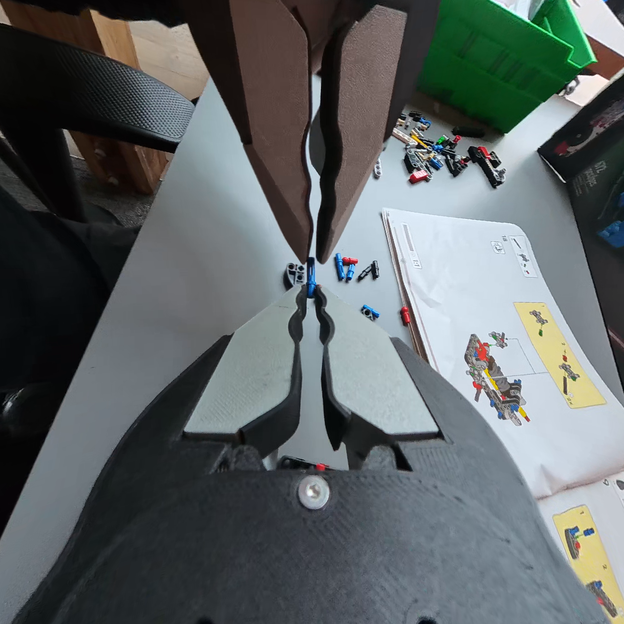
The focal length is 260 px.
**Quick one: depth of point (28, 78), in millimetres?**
224 millimetres

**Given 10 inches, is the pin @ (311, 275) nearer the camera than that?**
Yep

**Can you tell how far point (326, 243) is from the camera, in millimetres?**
137 millimetres

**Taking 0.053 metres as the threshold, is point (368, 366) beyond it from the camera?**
Yep

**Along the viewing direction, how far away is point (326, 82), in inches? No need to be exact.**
4 inches

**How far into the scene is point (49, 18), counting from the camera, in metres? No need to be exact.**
0.55 metres

